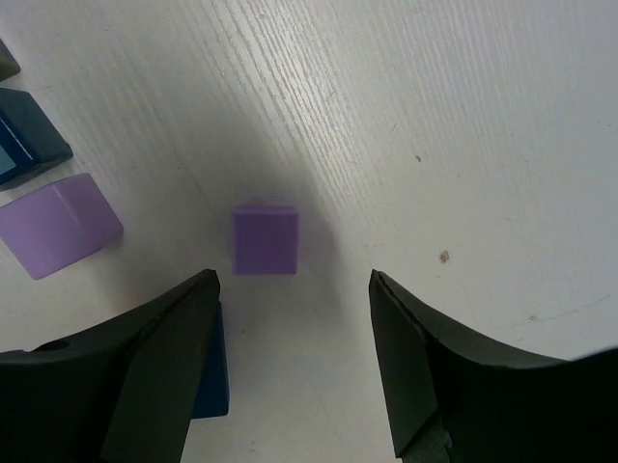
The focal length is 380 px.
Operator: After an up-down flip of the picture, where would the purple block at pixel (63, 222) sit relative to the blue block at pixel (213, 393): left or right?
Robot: left
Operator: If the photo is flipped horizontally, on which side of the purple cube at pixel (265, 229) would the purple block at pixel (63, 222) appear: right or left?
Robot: right
